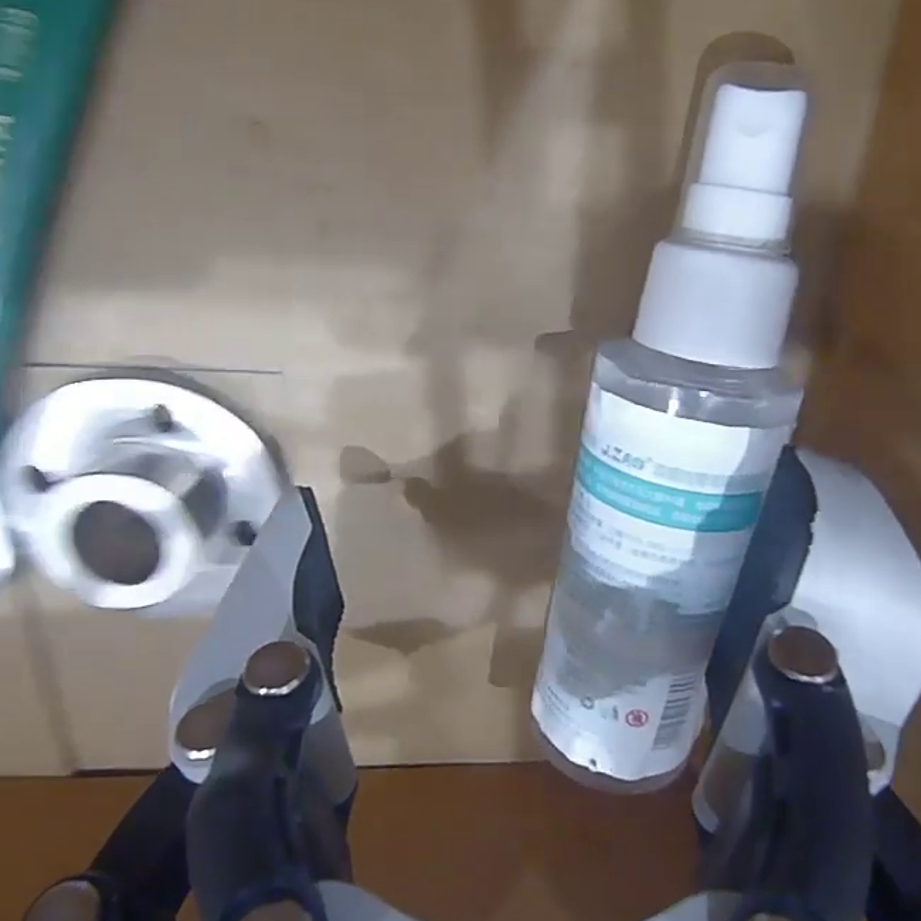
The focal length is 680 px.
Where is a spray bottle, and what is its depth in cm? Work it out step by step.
Position in the image: (696, 405)
Edges: (590, 396), (778, 453)
Span in the image = √((778 − 590)² + (453 − 396)²) = 196 px
Actual span ≈ 3.3 cm
Depth = focal length × actual span / span in the image = 680 × 3.3 / 196 = 11.4 cm
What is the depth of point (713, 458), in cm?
11.1
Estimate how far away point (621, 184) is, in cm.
13.4
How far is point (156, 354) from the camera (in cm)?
13.6
